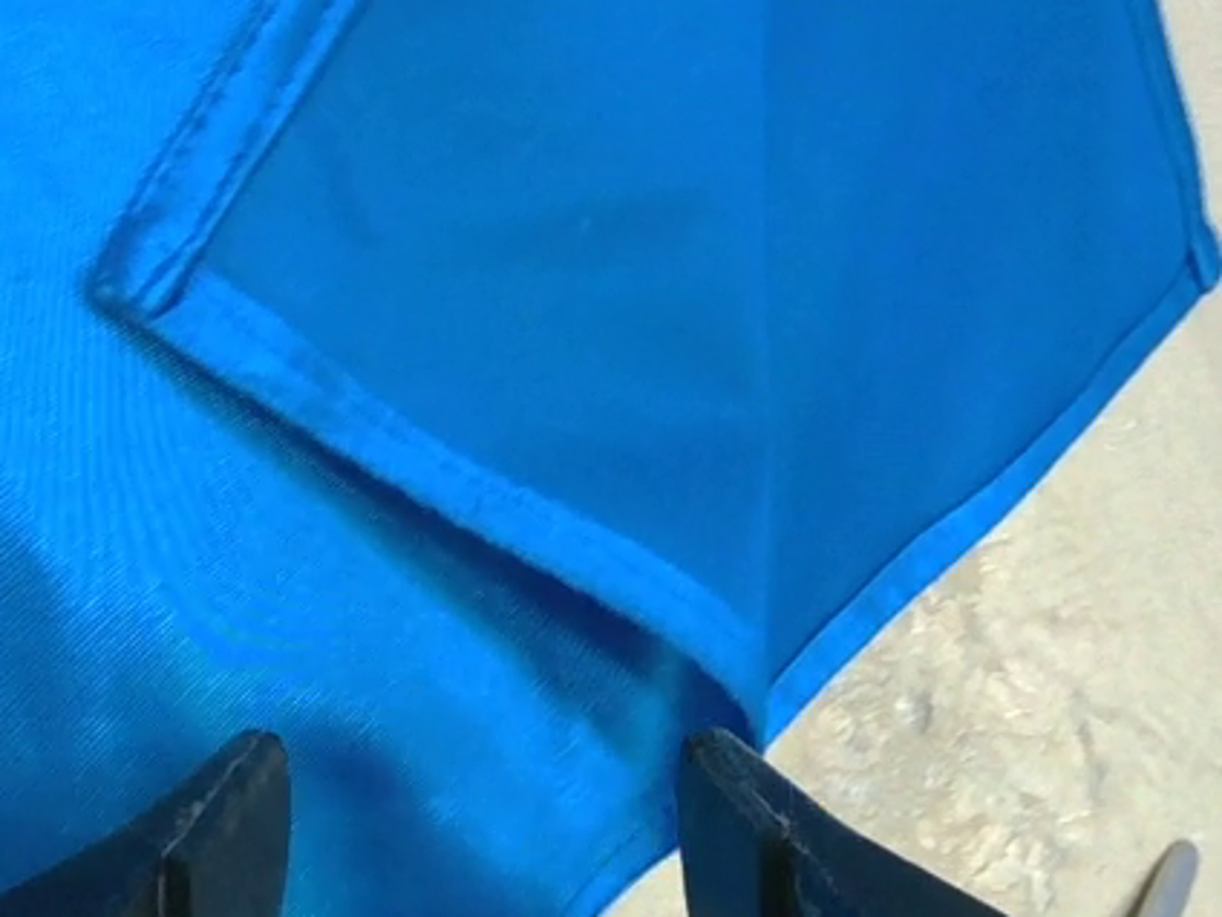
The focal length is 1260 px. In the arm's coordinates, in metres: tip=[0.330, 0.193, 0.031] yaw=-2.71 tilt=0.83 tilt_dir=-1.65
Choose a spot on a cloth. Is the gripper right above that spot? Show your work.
Cloth: at (18, 344)
Spot straight below the gripper: (403, 706)
Gap right in the image ~ -0.047 m
Gap up in the image ~ 0.047 m
Image right, in the arm's axes = (cos(yaw), sin(yaw)) = (cos(-2.71), sin(-2.71)) = (-0.908, -0.418)
Image up, in the arm's axes = (-sin(yaw), cos(yaw)) = (0.418, -0.908)
Move = gap right * image right + gap up * image up = -0.047 * (-0.908, -0.418) + 0.047 * (0.418, -0.908) = (0.062, -0.023) m
Target = tip + move = (0.330, 0.193) + (0.062, -0.023) = (0.392, 0.170) m
Length of the move = sqrt(0.062**2 + (-0.023)**2) = 0.066 m
Lined up (within 0.02 m)? 0.066 >= 0.02, so no
